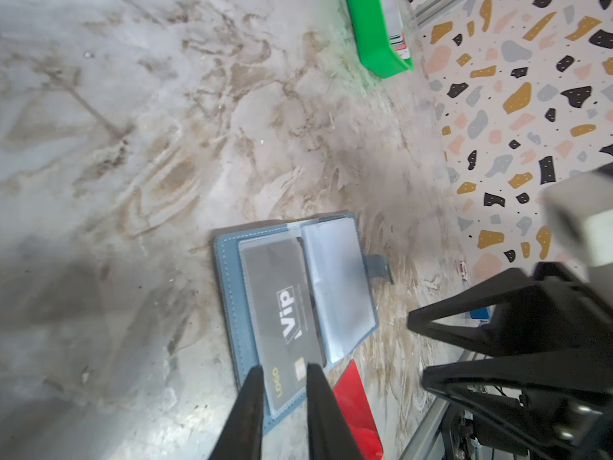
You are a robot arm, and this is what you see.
Query: On which side, left or right, of the fingers is the green tray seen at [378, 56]? Tell me briefly.
Result: Right, that's it.
Query: Moving forward 20 centimeters along where it's aimed, does the hand stay short of the green tray? (yes/no)
Result: yes
Query: What advance is still needed to bring the fingertips level with the black VIP credit card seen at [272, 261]? (in centimeters) Round it. Tell me briefly.
Result: Around 8 centimeters forward.
